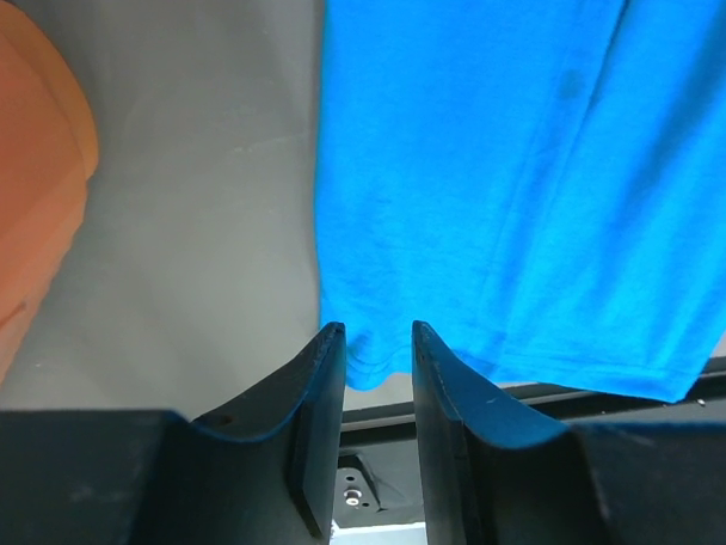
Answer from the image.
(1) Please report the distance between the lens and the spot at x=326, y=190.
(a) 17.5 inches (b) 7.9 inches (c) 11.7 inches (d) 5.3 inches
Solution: (b)
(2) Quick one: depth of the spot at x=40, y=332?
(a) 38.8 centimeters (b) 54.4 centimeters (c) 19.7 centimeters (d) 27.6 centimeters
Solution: (d)
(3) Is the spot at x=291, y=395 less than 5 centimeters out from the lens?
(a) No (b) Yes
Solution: (a)
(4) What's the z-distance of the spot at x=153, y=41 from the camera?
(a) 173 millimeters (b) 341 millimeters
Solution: (a)
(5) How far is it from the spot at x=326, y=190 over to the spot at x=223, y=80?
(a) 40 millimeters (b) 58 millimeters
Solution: (b)
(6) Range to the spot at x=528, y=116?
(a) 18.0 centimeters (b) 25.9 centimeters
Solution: (a)
